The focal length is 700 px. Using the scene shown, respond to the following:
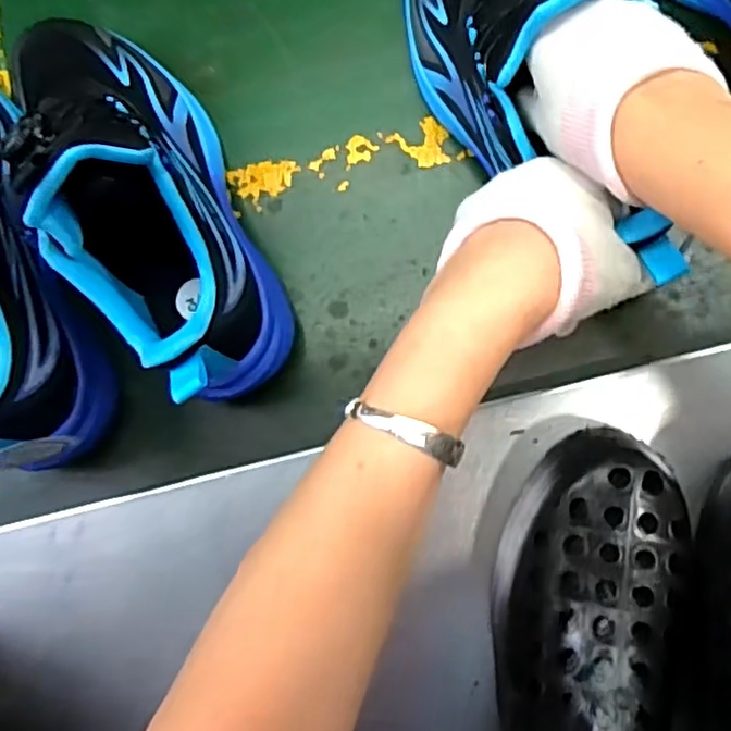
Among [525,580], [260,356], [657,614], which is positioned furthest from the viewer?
[260,356]

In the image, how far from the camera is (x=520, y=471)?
1.275ft

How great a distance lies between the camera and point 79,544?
1.424 feet

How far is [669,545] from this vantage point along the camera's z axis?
0.309 metres

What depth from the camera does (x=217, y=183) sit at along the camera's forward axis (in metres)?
0.438

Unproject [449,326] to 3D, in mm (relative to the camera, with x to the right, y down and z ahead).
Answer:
(33, -15, 269)

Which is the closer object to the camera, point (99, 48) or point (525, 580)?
point (525, 580)

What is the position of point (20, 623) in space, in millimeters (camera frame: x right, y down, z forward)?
(-195, 147, 438)

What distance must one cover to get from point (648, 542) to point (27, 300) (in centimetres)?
33.8

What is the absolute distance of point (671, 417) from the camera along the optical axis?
376mm

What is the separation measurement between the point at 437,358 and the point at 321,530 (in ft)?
0.249

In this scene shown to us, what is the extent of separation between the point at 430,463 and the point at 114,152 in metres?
0.199

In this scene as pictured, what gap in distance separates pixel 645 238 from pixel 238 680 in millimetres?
241

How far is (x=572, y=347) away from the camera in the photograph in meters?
0.410

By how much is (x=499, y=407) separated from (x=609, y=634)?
13.0 cm

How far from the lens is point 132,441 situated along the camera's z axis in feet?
1.483

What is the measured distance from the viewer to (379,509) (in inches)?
10.37

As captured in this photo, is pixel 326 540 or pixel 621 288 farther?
pixel 621 288

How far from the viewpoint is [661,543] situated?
30.9cm

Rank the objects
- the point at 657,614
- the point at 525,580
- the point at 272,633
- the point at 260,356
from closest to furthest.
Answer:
the point at 272,633
the point at 657,614
the point at 525,580
the point at 260,356

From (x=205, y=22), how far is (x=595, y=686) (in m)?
0.452

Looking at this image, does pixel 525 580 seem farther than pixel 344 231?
No

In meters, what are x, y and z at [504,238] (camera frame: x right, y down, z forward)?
(0.059, -0.053, 0.287)
